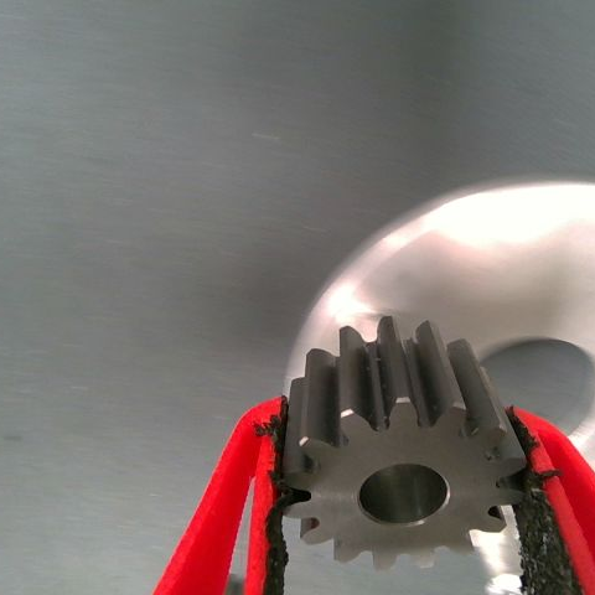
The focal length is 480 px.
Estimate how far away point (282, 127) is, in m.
0.110
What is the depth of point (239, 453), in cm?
8.0
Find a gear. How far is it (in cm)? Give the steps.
Pixel: (405, 453)
Edges: (287, 433), (523, 456)
Apparent size = sqrt((523 - 287)^2 + (456 - 433)^2) = 237 px
True size ≈ 4.0 cm
Distance = focal length * true size / apparent size = 480 * 4.0 / 237 = 8.1 cm
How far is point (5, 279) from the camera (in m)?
0.123
